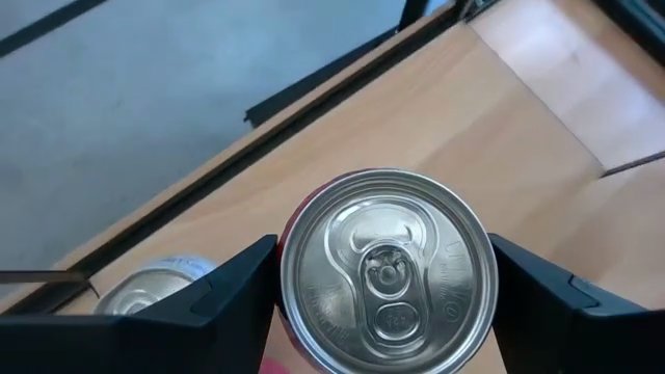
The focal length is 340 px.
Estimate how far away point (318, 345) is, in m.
0.082
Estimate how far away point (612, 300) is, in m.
0.063
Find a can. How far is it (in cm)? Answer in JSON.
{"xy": [389, 275], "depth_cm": 8.6}
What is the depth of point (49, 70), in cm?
125.7
